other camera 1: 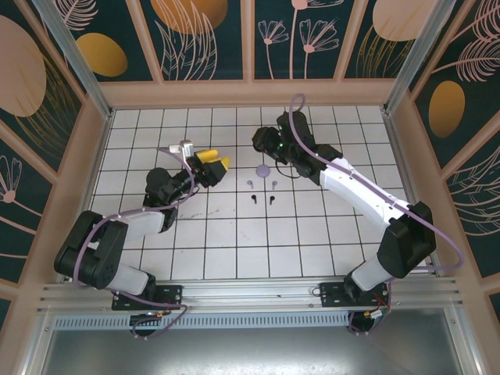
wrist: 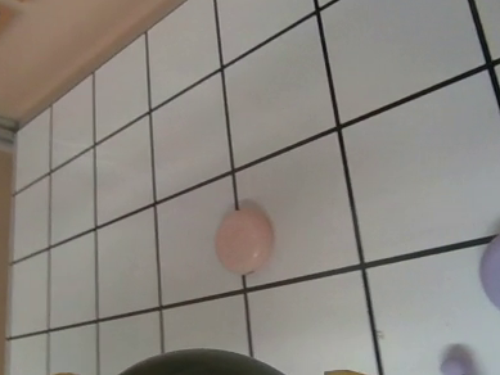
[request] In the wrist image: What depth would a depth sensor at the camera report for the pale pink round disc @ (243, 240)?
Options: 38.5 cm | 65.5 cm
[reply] 38.5 cm
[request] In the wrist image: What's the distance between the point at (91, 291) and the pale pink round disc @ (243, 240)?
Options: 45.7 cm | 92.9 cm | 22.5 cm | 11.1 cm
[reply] 22.5 cm
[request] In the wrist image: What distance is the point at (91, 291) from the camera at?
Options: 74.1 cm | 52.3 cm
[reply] 52.3 cm
